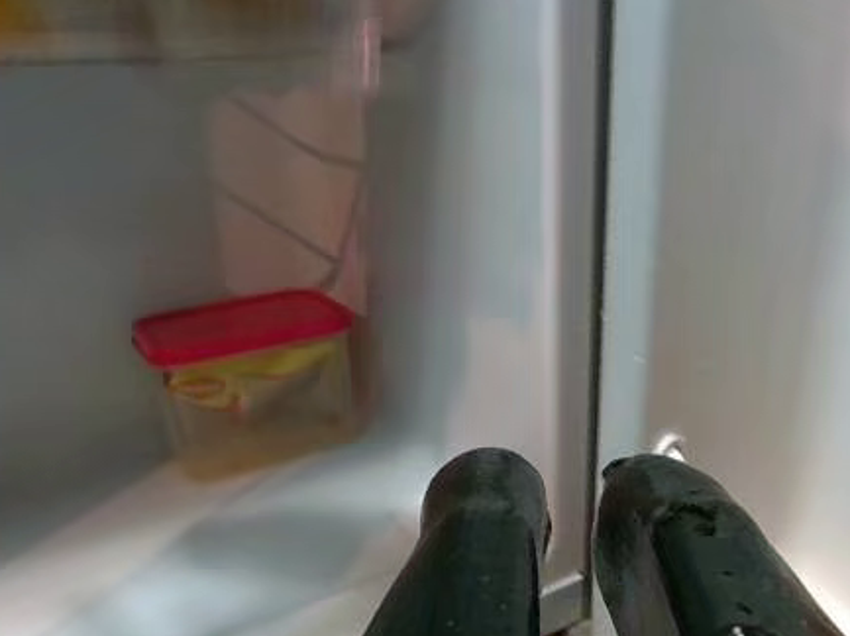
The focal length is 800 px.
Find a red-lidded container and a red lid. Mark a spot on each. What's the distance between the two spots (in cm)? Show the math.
Red-lidded container: pixel (254, 368), depth ~ 38.8 cm
Red lid: pixel (240, 324), depth ~ 39.3 cm
Difference in the image plane ~ 2.3 cm
Depth difference = 39.3 - 38.8 = 0.5 cm
Total distance = sqrt(difference in the image plane**2 + depth difference**2) = sqrt(2.3**2 + 0.5**2) = 2.4 cm
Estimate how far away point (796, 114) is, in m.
0.180
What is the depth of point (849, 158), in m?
0.178
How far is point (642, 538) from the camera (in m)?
0.078
